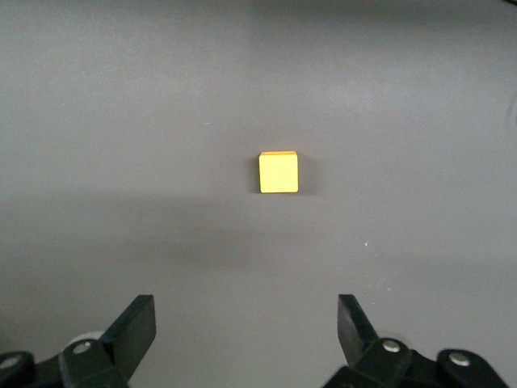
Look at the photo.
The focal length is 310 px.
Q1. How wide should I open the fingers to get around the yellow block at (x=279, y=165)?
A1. 50 millimeters wide.

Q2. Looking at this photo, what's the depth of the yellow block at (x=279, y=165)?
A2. Its depth is about 408 millimeters.

